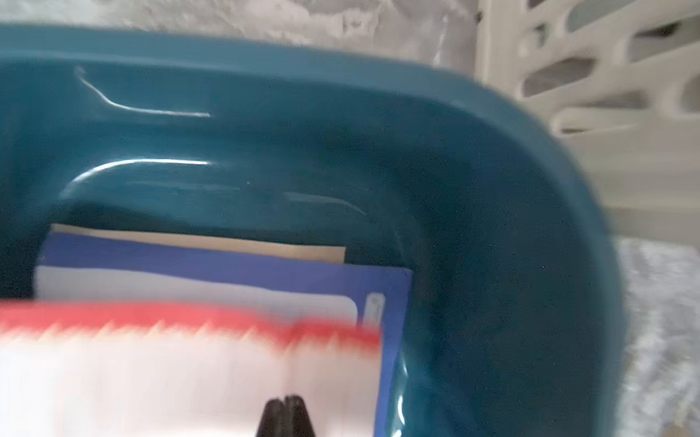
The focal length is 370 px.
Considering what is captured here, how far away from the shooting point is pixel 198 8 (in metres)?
0.120

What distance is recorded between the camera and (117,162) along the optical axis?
110 millimetres

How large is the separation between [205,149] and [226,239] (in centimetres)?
2.9

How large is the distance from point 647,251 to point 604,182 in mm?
93

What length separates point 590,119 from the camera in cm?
10.1

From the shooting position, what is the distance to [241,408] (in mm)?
108

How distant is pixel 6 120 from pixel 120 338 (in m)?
0.060

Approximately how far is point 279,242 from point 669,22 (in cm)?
10.8

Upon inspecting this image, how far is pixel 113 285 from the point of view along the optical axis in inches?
4.14

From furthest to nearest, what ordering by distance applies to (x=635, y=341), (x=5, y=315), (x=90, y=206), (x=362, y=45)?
(x=635, y=341) > (x=362, y=45) > (x=90, y=206) > (x=5, y=315)

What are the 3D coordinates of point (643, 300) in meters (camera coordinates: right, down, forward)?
(0.113, 0.030, 0.167)

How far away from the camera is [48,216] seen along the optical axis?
4.10 inches

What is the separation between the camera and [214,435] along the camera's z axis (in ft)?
0.346

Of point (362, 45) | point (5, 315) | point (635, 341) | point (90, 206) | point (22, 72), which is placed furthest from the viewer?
point (635, 341)

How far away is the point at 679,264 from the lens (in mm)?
170

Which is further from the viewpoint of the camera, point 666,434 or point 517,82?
point 666,434

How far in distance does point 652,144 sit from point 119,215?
142mm

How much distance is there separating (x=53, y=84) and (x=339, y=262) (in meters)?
0.096

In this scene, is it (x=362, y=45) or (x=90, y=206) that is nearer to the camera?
(x=90, y=206)

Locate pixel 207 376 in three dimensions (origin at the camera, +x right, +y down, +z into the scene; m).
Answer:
(-0.043, 0.044, 0.104)

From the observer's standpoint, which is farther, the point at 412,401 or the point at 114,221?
the point at 412,401

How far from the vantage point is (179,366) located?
0.101 meters

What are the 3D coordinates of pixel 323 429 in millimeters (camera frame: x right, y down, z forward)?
(-10, 63, 118)
